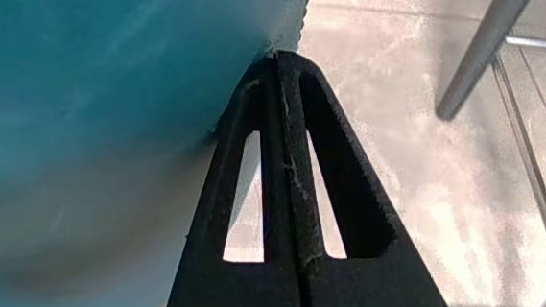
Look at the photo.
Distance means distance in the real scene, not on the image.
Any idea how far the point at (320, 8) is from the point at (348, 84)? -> approx 21.3 centimeters
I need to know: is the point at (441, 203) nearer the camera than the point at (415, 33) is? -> Yep.
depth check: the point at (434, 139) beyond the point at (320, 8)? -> Nope.
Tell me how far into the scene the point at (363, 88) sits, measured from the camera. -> About 111.4 centimeters.
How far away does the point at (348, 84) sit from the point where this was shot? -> Roughly 111.5 centimeters.
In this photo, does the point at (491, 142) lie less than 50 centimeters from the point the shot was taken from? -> Nope.
